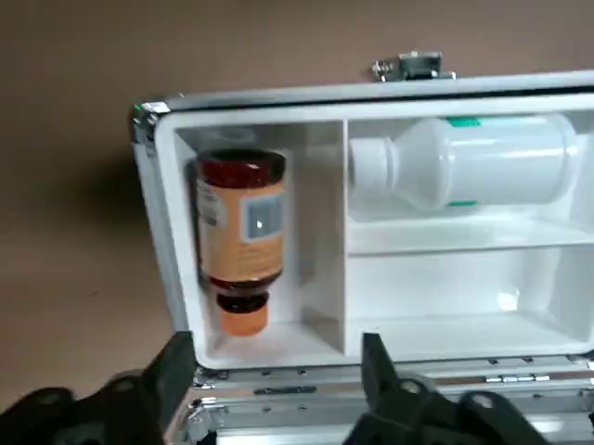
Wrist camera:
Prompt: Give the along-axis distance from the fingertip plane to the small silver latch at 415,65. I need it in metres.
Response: 0.008 metres.

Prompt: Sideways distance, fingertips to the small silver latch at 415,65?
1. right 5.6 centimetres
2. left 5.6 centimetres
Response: 1. right 5.6 centimetres

